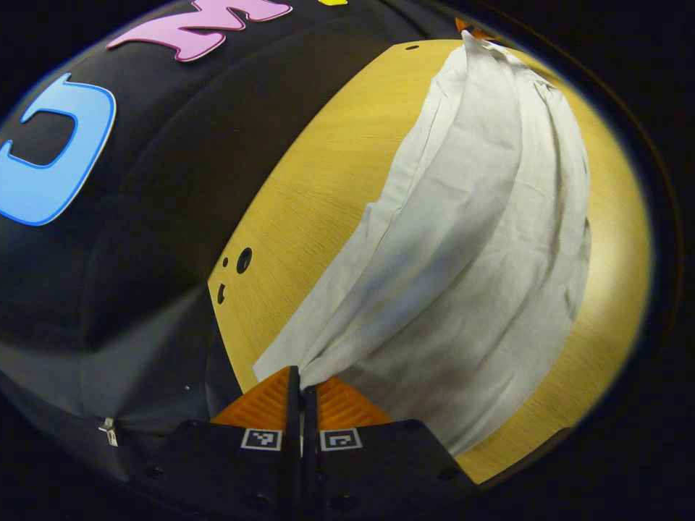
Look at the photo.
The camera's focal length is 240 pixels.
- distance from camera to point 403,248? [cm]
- 17.3 cm
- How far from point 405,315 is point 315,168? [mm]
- 343 mm
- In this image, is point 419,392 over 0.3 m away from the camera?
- no
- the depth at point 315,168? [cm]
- 38.7 cm
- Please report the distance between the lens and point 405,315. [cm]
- 15.1 cm
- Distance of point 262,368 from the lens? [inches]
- 10.2 in
